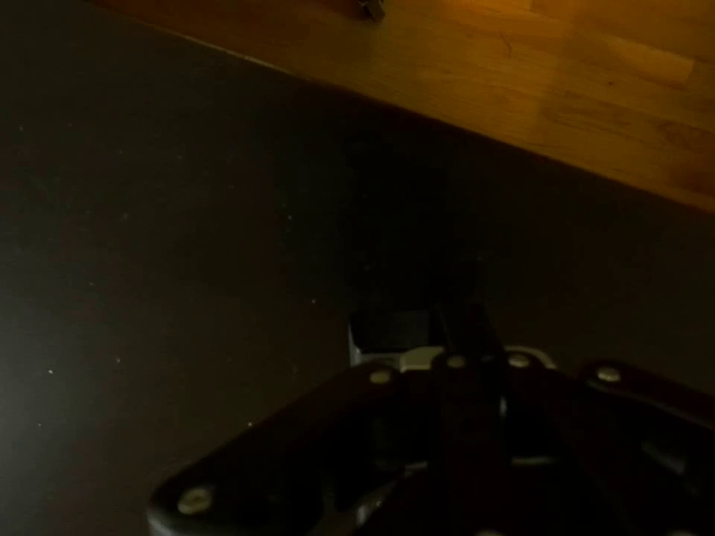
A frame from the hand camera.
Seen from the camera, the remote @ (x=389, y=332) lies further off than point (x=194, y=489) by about 9.8cm.
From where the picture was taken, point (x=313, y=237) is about 18.3cm away.
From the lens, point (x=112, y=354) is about 19.5cm away.
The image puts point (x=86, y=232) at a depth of 18.2cm.
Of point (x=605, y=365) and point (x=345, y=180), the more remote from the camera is point (x=345, y=180).
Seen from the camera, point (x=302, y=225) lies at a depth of 18.2cm.
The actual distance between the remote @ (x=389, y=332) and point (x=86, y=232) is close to 10.6cm.
